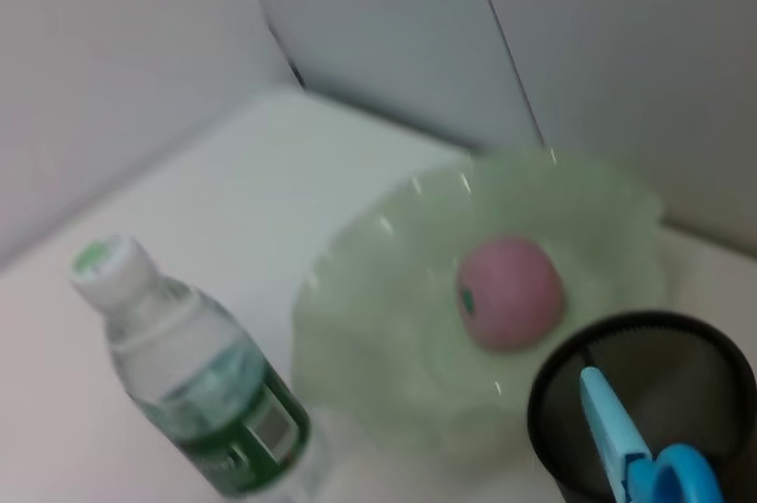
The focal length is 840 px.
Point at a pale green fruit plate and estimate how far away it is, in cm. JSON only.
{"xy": [384, 352], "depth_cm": 49.2}
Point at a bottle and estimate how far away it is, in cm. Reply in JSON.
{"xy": [193, 370], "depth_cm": 38.3}
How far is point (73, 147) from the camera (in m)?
0.801
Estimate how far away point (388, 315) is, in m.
0.514
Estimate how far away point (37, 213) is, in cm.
79.7
